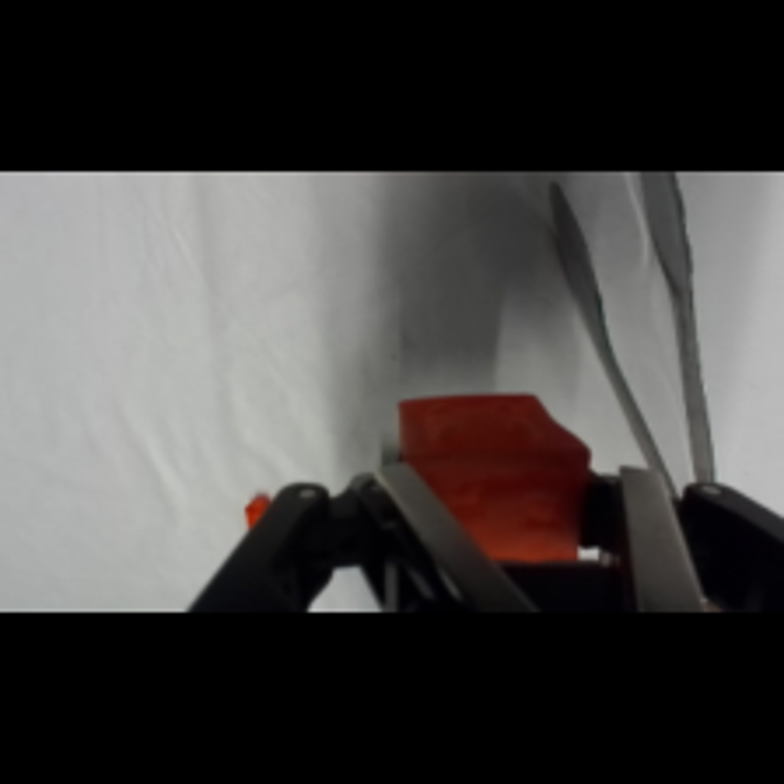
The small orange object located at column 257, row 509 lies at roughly 0.292 m from the camera.
